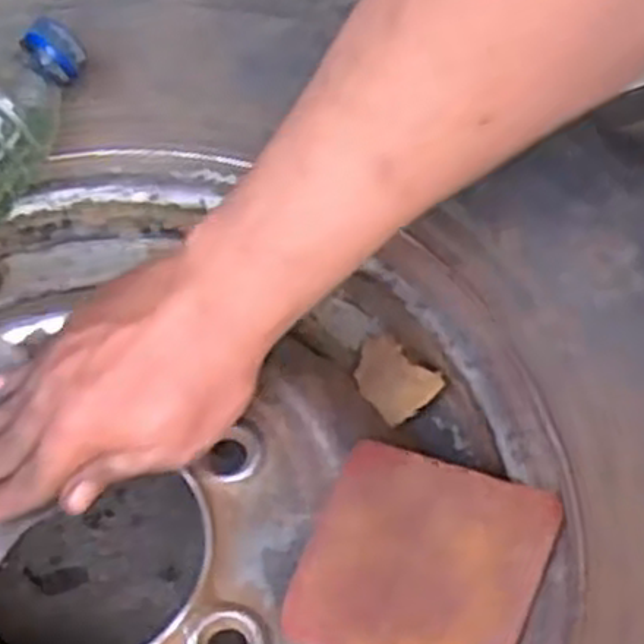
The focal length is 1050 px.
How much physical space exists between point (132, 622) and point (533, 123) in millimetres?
393

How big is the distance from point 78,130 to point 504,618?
34.1 centimetres

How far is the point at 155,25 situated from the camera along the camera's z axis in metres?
0.593

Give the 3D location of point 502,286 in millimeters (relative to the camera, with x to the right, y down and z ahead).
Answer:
(87, -16, 521)

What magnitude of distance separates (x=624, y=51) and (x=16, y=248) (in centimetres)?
35.4

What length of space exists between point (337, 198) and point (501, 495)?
16.0cm

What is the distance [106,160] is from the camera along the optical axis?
58.0 centimetres

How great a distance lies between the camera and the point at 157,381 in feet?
1.464

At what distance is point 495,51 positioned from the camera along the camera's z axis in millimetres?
355

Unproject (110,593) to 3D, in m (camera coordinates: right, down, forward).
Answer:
(-0.132, 0.169, 0.633)

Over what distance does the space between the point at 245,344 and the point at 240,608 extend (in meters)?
0.120

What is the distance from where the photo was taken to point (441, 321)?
0.530m

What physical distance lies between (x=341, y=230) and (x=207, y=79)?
210 millimetres

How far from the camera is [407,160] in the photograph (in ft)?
1.261

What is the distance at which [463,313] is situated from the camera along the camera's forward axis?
1.725 feet

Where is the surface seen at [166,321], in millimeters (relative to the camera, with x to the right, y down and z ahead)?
(-66, 0, 443)

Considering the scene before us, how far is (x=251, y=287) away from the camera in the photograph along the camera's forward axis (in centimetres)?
43.1

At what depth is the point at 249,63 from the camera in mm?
584
